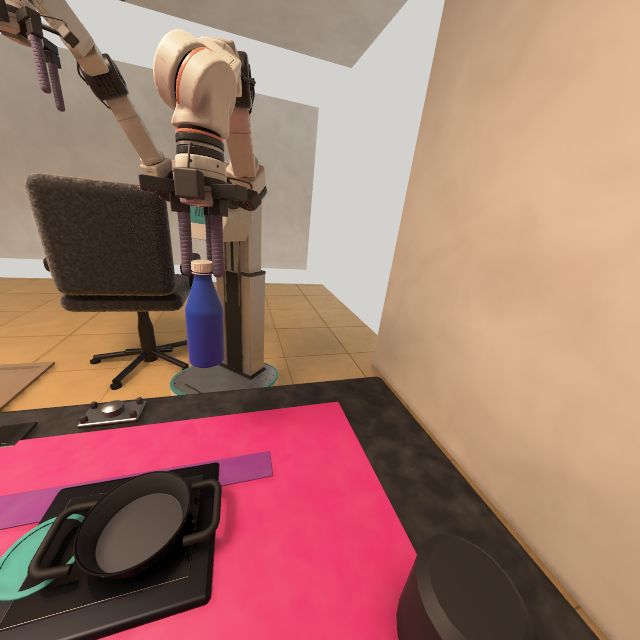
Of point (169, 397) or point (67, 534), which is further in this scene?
point (169, 397)

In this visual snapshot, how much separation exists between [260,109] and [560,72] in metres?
4.946

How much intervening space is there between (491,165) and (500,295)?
1.979ft

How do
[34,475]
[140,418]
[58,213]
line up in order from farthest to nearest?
[58,213] → [140,418] → [34,475]

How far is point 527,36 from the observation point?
3.400 ft

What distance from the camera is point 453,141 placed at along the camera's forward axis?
1.399 metres

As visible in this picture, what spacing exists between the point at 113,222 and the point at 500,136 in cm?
192.1

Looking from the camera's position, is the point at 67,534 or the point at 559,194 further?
the point at 559,194

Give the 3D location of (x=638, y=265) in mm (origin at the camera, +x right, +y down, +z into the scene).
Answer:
(937, -160, 761)

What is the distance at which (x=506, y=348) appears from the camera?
114.4cm

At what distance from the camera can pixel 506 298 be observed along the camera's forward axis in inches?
44.85

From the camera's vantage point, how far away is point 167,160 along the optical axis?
1.098 metres

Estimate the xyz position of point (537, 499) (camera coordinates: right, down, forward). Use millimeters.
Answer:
(870, 718, 1036)

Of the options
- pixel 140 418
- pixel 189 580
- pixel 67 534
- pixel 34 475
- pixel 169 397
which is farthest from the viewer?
pixel 169 397

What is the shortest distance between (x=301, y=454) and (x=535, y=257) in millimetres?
1154

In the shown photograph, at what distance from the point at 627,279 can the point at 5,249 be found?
7.176 metres

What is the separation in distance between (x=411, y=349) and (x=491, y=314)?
638mm

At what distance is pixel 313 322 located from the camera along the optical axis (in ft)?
10.046

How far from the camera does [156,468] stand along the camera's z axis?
42.5 cm

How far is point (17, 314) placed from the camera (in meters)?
2.525

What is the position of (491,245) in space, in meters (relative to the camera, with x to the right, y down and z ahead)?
(0.796, -0.346, 1.202)

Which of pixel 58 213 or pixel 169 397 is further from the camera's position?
pixel 58 213

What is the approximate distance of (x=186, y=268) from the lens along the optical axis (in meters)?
0.404
